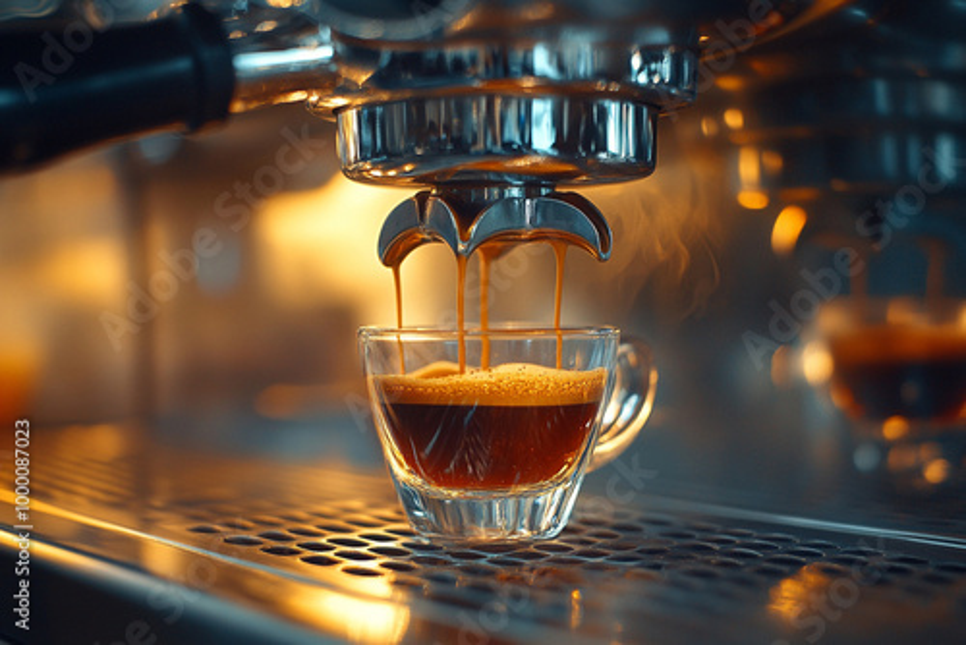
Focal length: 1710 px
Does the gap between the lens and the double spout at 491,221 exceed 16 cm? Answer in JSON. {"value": true}
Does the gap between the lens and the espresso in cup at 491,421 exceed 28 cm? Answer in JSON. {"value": true}
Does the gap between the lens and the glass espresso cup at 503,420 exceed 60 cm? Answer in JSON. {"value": false}
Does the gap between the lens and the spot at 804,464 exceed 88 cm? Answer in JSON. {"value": false}
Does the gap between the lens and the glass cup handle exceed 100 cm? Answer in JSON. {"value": false}
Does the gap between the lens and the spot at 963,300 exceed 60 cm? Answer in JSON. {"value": false}
